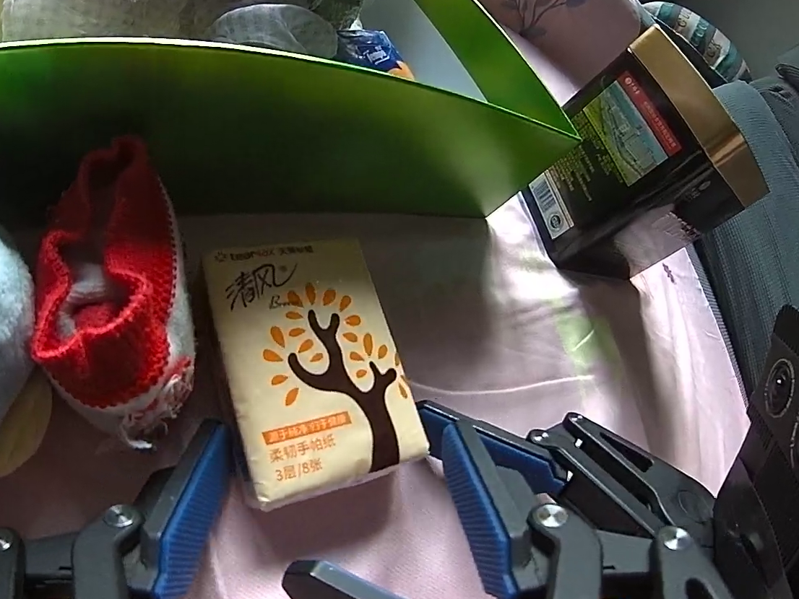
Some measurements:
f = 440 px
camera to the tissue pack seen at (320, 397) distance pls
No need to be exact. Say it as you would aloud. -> One hundred fifteen millimetres
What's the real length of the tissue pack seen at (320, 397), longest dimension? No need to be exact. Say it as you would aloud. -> Seventy millimetres
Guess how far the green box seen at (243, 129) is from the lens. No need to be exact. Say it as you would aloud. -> One hundred fifteen millimetres
